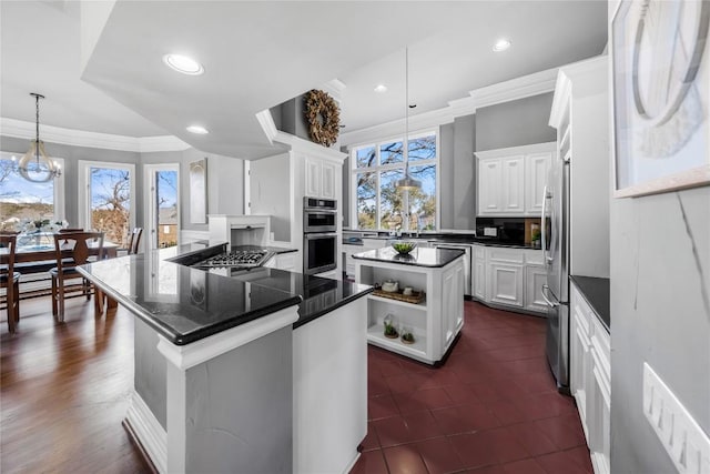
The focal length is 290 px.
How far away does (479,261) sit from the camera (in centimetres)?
419

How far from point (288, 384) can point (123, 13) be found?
1596 millimetres

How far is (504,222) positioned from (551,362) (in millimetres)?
2315

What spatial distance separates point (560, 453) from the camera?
1.56 meters

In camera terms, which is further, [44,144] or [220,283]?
[44,144]

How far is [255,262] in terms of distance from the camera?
2.35m

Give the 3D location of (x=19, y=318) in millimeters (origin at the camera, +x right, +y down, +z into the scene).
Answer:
(-3971, 958, 3395)

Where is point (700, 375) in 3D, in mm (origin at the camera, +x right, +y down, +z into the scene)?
(514, 206, 427)

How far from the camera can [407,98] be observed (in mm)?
4602

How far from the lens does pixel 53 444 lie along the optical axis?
157cm

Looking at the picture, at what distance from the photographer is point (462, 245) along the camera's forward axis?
440 centimetres

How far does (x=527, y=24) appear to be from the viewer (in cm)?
286

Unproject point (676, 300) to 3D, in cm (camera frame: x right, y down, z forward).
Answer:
(56, 11, 50)

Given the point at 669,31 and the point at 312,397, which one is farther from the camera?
the point at 312,397

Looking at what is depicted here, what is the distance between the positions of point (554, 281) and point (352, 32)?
88.1 inches

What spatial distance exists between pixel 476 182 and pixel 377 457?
4.22 meters

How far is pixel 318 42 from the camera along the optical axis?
1385mm

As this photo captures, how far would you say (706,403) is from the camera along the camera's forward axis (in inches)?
16.2

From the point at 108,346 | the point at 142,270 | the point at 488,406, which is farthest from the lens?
the point at 108,346

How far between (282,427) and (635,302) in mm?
1012

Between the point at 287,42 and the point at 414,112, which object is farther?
the point at 414,112

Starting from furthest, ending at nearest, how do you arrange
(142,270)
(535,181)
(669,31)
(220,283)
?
(535,181) → (142,270) → (220,283) → (669,31)

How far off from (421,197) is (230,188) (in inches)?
144
